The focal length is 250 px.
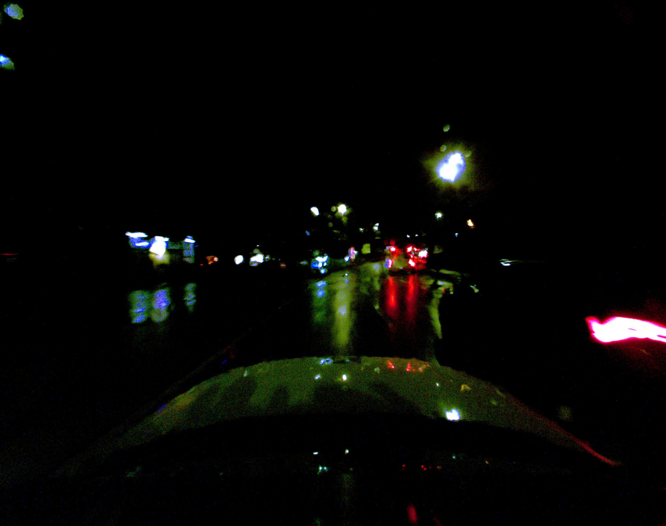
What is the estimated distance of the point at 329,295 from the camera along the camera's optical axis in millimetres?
10915

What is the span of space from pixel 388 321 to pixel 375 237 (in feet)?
233

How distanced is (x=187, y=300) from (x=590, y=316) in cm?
1136

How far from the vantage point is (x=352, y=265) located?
7723 centimetres

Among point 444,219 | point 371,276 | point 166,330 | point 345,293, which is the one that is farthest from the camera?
point 371,276

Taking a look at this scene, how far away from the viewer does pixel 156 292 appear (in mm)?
12352

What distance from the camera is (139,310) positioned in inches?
300

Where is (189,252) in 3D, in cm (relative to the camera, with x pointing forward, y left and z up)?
(4493, 2674, 163)

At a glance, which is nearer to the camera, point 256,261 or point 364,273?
point 256,261

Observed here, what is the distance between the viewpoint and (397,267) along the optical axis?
1108 inches

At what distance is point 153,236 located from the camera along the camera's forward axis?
4305cm

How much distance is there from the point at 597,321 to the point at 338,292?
9970mm

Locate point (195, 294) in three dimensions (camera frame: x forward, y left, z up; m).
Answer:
(11.58, 6.61, -1.50)

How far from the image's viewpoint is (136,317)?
266 inches

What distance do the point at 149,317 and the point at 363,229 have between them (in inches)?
2811

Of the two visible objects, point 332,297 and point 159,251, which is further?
point 159,251

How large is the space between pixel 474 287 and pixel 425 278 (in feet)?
64.8

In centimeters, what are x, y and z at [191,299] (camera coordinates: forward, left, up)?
(1011, 592, -151)

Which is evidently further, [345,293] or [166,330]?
[345,293]

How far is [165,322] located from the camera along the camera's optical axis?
20.5 ft

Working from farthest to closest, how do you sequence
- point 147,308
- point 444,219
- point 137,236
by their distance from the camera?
point 137,236 > point 444,219 > point 147,308

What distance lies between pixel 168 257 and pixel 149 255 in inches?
131

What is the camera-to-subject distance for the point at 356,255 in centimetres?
7695
